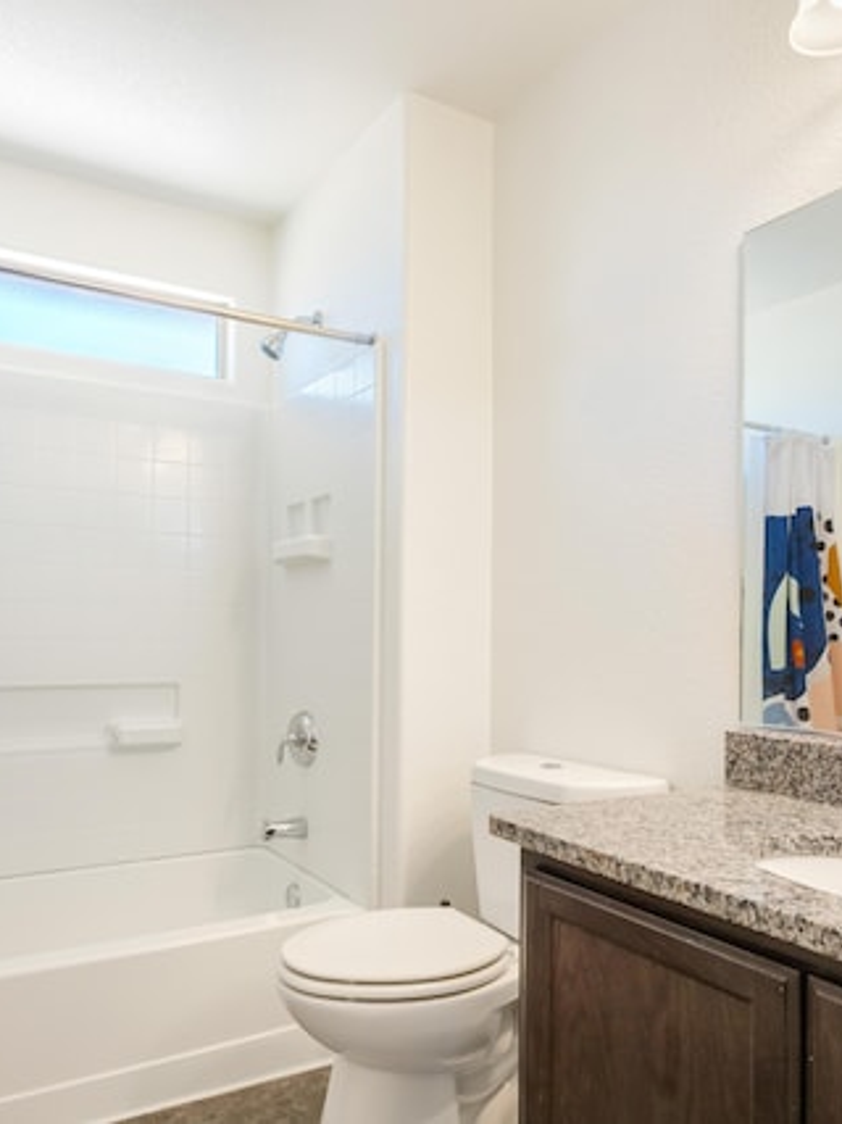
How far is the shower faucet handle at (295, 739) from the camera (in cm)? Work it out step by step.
Endpoints: (301, 710), (301, 767)
Physical size: about 17.9 cm
Size in the image = 767 - 710 = 57 px
Focal length: about 800 px
Depth = focal length * physical size / size in the image = 800 * 17.9 / 57 = 251.2 cm
